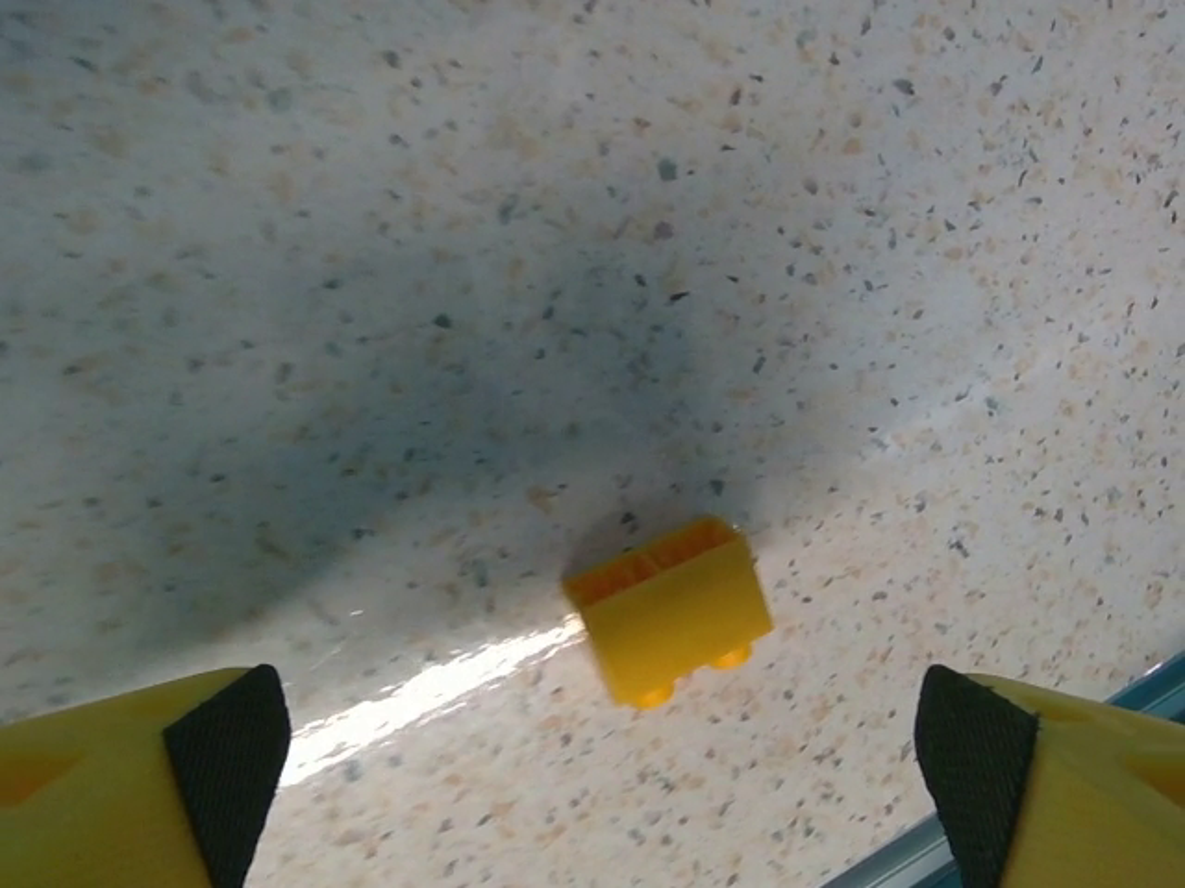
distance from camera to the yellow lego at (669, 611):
0.12 meters.
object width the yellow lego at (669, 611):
0.03 meters.
